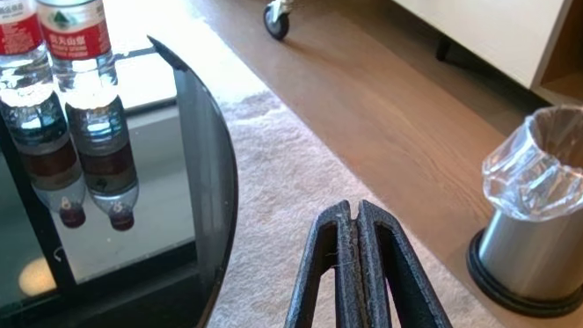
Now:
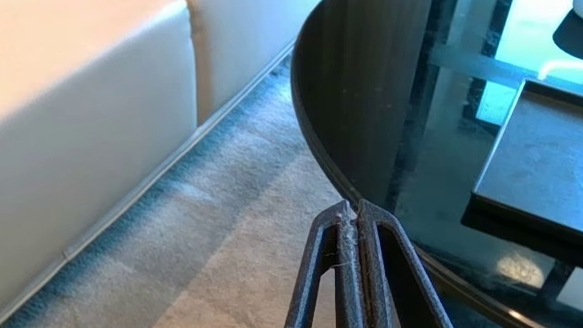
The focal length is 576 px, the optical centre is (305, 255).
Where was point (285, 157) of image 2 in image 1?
hidden
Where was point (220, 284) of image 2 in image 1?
hidden
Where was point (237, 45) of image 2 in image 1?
hidden
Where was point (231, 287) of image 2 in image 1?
hidden
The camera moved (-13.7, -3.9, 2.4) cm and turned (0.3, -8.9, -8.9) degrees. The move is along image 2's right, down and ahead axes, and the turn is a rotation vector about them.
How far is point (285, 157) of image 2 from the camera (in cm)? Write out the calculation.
In image 1: hidden, so can't triangulate
Estimated depth ~ 127.5 cm
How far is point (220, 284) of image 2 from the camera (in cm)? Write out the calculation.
In image 1: hidden, so can't triangulate
Estimated depth ~ 103.7 cm
